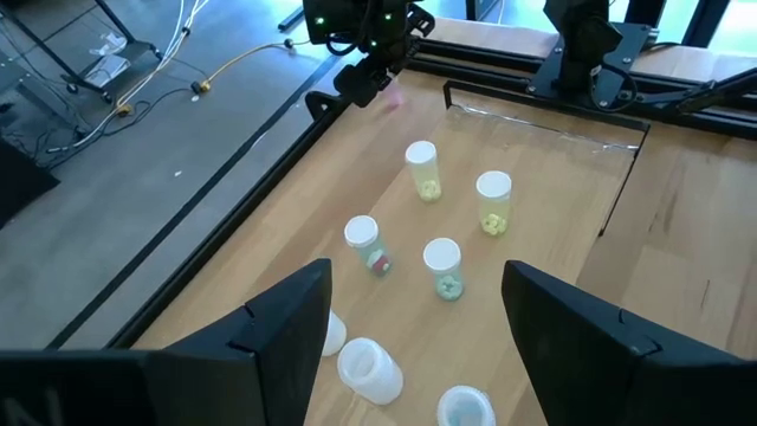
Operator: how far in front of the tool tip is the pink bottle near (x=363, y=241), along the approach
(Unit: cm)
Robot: 17.6
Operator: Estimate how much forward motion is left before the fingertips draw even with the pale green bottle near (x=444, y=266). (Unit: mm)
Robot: 143
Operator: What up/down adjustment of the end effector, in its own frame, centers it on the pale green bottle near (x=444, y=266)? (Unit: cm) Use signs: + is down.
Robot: 6.9
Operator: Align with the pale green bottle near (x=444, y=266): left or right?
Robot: right
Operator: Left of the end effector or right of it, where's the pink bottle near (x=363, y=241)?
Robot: left
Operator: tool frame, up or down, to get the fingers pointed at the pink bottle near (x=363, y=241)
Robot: down
